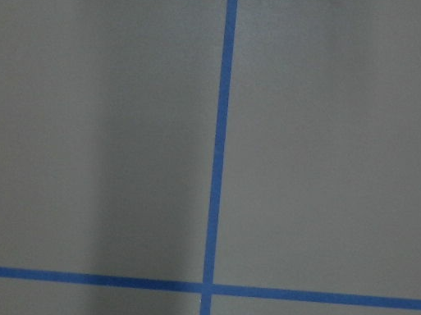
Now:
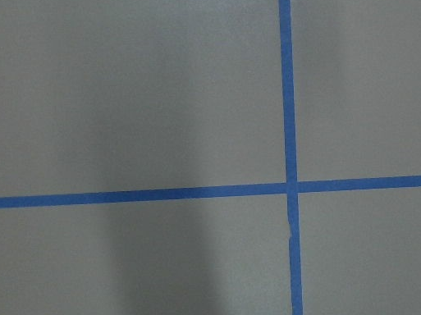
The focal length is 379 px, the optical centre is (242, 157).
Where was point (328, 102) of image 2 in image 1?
[250, 214]
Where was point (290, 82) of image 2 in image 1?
[217, 190]
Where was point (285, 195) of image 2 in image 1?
[199, 294]
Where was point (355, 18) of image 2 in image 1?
[283, 141]
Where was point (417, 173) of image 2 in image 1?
[324, 290]
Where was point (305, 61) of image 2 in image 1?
[233, 174]
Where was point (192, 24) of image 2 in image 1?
[136, 126]
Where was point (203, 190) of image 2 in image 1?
[123, 280]
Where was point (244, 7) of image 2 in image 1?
[185, 118]
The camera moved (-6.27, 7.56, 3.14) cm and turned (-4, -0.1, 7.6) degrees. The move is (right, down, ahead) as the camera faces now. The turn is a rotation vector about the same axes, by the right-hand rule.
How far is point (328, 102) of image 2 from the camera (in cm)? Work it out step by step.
Match in image 1: (250, 214)
Lens distortion: small
With the camera's turn undone = (250, 214) rotated by (4, 0.1, -7.6) degrees = (256, 186)
Shift in y = 186 - 102 = 84 px
Pixels from centre = 186 - 157 = 29 px
Depth = (focal length * move down - pixels from centre * move ahead) / shift = (379 * 7.56 - 29 * 3.14) / 84 = (2865.24 - 91.06) / 84 = 2774.18 / 84 = 33.0 cm
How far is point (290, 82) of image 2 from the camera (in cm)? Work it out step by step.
Match in image 1: (217, 190)
Lens distortion: small
With the camera's turn undone = (217, 190) rotated by (4, 0.1, -7.6) degrees = (221, 166)
Shift in y = 166 - 82 = 84 px
Pixels from centre = 166 - 157 = 9 px
Depth = (focal length * move down - pixels from centre * move ahead) / shift = (379 * 7.56 - 9 * 3.14) / 84 = (2865.24 - 28.26) / 84 = 2836.98 / 84 = 33.8 cm
